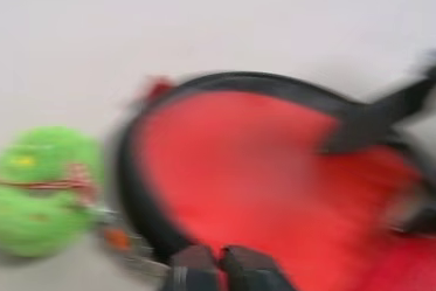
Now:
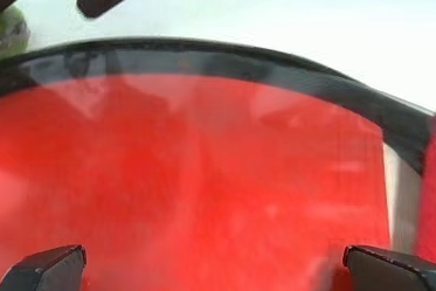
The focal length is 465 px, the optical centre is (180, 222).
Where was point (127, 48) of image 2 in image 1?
[304, 88]
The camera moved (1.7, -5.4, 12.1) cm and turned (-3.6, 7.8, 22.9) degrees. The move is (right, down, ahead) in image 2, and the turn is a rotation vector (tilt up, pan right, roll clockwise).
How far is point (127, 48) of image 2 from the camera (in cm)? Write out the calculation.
Match in image 1: (304, 88)
Lens distortion: small
Corrected for the turn = (304, 88) rotated by (3.6, -7.8, -22.9) degrees = (175, 33)
Shift in x = 175 − 127 = 48 px
Pixels from centre = 175 − 180 = -5 px
Depth = (focal length × move right − pixels from centre × move ahead) / shift = (465 × 1.7 − (-5) × 12.1) / 48 = (790.5 − (-60.5)) / 48 = 851 / 48 = 17.7 cm
